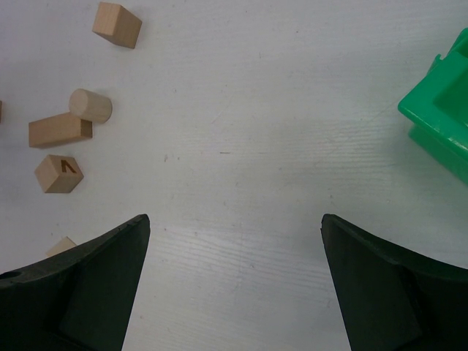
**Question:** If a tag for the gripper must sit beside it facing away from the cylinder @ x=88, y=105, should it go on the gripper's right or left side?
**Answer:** Right

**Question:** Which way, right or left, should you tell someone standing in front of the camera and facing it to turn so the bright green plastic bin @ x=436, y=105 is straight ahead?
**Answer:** Left

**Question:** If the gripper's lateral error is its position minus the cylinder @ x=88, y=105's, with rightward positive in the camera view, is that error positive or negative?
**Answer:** Positive

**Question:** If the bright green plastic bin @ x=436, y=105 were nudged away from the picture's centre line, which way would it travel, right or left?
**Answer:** Right

